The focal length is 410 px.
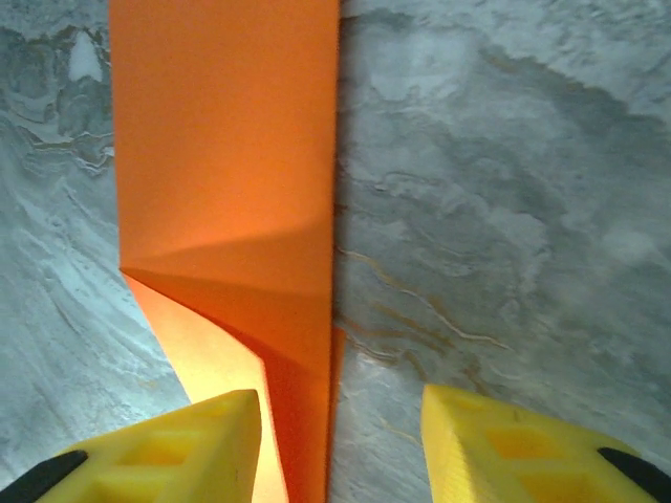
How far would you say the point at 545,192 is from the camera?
83 mm

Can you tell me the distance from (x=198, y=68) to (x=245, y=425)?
0.339 ft

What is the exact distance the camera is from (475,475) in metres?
0.06

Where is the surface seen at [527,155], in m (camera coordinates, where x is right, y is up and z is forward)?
(0.039, 0.020, 0.084)

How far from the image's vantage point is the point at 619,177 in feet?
0.25

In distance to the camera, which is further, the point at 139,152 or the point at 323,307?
the point at 139,152

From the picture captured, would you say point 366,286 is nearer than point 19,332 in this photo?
Yes

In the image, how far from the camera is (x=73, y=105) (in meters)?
0.16

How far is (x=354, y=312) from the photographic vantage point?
0.360 ft

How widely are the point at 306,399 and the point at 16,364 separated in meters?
0.20

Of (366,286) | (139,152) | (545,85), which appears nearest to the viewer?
(545,85)

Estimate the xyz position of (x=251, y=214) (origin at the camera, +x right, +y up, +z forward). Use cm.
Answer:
(-2.5, 1.1, 12.1)

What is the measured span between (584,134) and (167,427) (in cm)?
9.5

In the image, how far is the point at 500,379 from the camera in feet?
0.30

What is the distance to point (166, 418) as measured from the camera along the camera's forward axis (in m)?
0.08

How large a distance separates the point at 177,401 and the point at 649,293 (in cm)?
15.1

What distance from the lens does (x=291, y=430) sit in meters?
0.12
